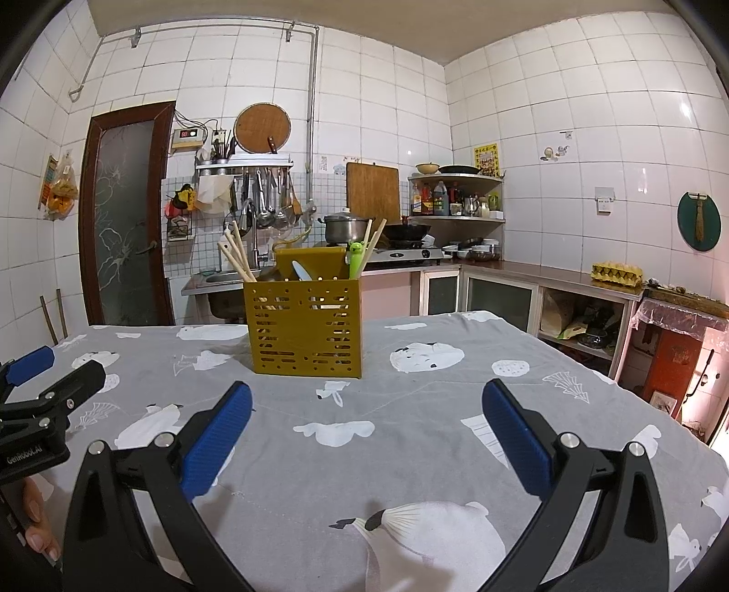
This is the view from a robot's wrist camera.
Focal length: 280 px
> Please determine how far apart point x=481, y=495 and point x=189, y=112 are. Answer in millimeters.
Around 2032 mm
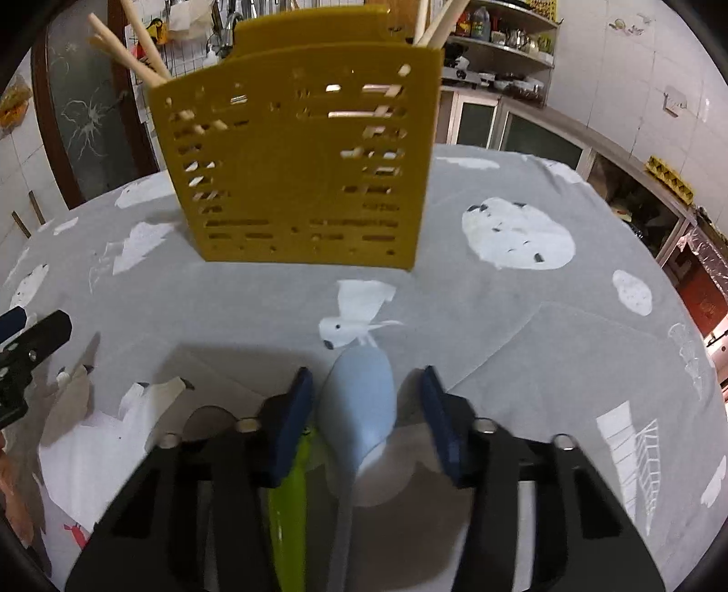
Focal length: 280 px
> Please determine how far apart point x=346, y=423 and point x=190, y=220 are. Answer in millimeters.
Around 156 mm
